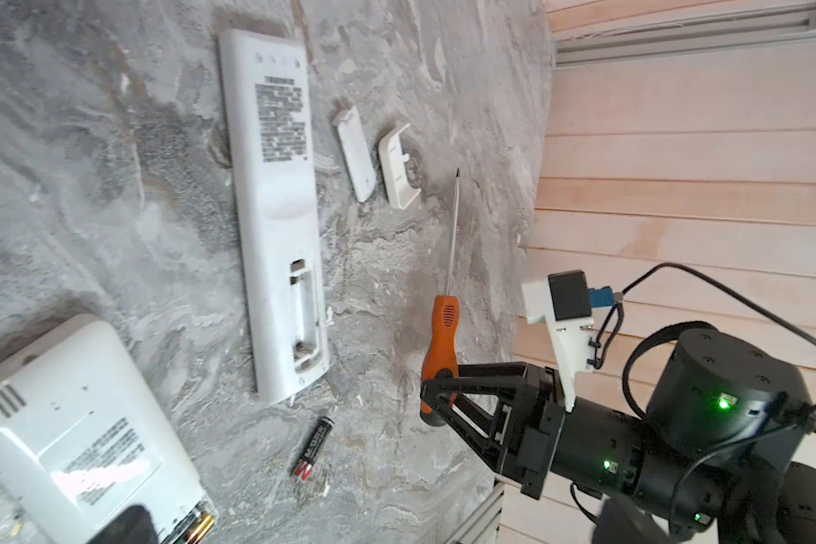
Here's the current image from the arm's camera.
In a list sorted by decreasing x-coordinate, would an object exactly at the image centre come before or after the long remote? before
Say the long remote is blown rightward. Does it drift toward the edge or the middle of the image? the middle
